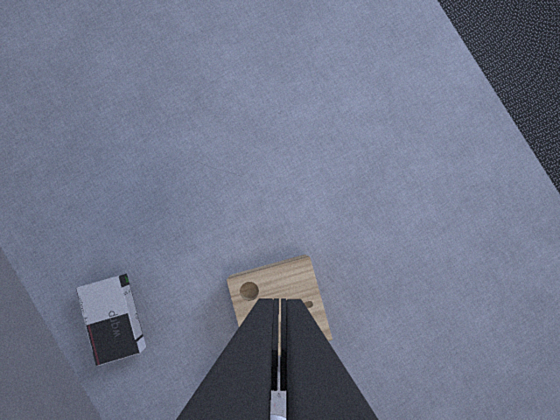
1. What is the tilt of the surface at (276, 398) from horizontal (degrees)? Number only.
90
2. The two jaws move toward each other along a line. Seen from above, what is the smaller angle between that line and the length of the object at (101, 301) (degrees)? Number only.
73
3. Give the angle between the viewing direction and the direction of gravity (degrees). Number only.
5
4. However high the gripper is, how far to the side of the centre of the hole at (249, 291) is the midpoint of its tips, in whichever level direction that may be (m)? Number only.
0.03
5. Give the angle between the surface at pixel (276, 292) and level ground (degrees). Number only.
0
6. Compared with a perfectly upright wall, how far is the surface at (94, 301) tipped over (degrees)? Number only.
90
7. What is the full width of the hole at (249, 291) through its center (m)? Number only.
0.02
